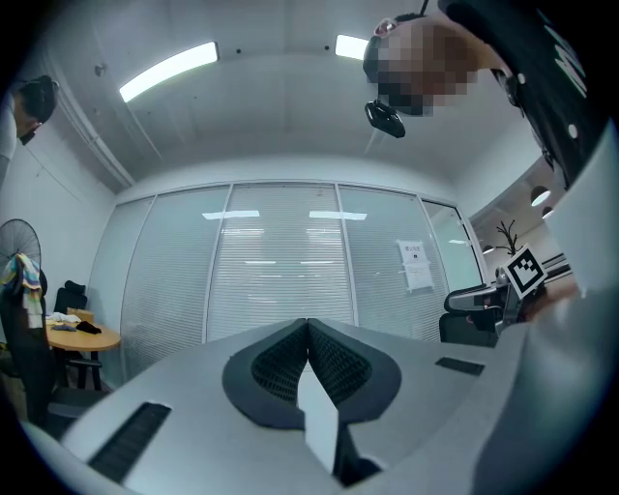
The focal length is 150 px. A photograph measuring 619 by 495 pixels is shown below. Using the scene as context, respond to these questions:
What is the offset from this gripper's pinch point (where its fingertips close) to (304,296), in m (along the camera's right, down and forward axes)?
(-0.030, 0.292, 0.903)

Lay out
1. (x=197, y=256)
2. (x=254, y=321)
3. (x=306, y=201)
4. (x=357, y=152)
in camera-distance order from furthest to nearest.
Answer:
(x=357, y=152)
(x=306, y=201)
(x=197, y=256)
(x=254, y=321)

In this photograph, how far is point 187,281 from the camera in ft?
3.201

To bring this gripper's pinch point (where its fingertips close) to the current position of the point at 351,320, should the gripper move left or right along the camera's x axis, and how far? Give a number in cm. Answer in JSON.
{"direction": "right", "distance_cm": 31.0}

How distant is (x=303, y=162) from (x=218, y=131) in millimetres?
1686

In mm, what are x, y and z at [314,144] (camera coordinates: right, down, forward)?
(104, -1425, 1762)

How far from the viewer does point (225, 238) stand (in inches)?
45.11

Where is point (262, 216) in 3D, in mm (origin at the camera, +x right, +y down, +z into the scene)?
(-397, -285, 1254)

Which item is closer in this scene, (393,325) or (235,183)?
(393,325)

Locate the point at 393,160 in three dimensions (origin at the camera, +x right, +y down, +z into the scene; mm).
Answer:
(1272, -1292, 1796)

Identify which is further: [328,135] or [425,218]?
[328,135]

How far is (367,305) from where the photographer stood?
1.019 m

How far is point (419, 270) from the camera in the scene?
1161mm

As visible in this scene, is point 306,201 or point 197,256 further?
point 306,201

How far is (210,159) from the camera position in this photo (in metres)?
1.565

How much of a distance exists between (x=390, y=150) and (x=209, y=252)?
2791mm

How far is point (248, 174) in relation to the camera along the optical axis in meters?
1.460

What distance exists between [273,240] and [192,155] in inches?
77.79

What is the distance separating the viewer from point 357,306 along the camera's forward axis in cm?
101.1

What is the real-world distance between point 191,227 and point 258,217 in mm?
665

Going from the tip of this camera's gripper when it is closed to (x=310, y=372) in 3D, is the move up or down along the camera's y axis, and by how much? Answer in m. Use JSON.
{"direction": "down", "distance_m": 0.770}

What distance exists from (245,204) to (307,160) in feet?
3.064

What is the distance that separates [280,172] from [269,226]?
71.2 centimetres

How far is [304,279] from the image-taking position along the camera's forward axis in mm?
1059

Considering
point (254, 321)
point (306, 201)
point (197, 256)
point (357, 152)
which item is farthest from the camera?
point (357, 152)

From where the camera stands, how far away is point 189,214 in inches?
48.07

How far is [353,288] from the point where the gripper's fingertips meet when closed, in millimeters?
1036
